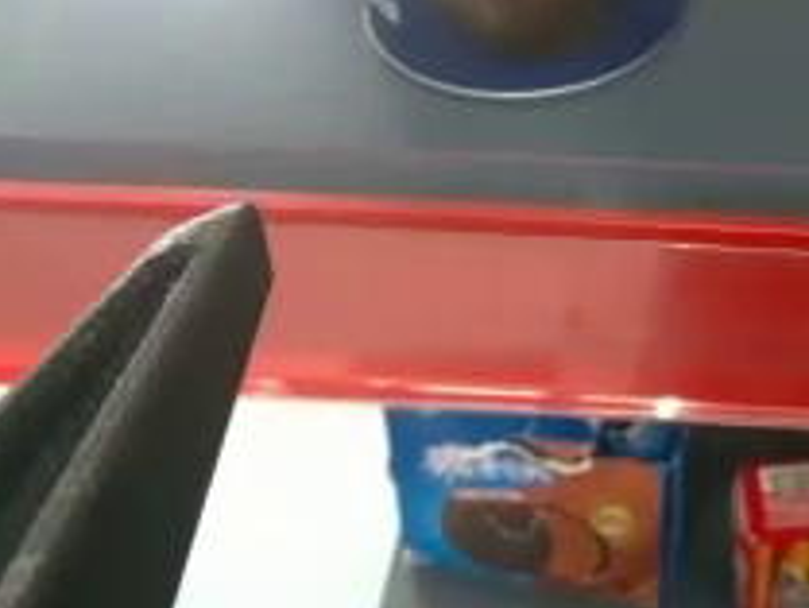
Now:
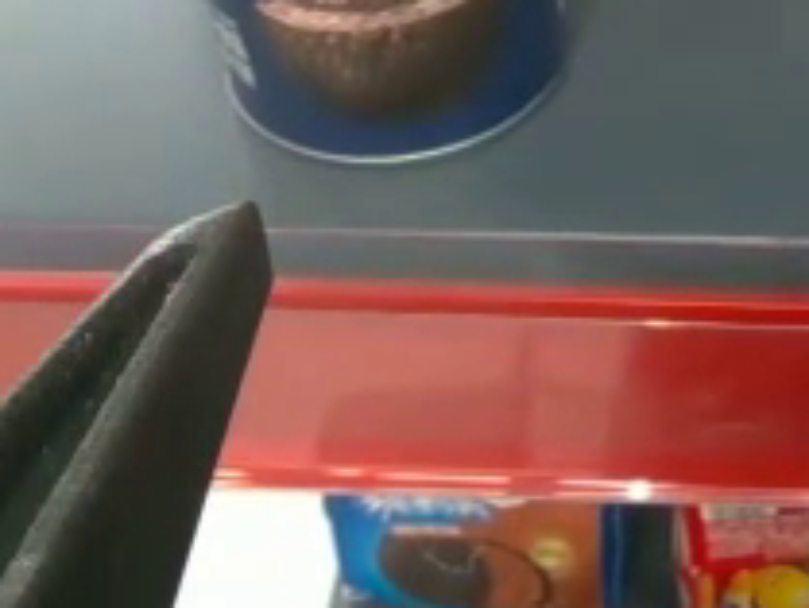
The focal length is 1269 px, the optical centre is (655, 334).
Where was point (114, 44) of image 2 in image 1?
out of view
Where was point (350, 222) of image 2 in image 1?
[488, 149]
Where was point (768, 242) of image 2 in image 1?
out of view
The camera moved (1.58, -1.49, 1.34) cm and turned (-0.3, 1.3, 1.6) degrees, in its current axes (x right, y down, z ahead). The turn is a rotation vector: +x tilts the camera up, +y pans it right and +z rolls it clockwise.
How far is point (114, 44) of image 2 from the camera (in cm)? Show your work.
In image 1: out of view, so can't triangulate
Depth ≈ 25.7 cm
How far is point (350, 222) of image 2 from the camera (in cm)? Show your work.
In image 1: (488, 149)
Lens distortion: small
Without the rotation = (488, 149) rotated by (0.3, -1.3, -1.6) degrees = (453, 147)
Shift in x = 453 - 350 = 103 px
Pixels from centre = 453 - 655 = -202 px
Depth = (focal length · move right - pixels from centre · move ahead) / shift = (1269 · 1.58 - (-202) · 1.34) / 103 = (2005.02 - (-270.68)) / 103 = 2275.7 / 103 = 22.1 cm
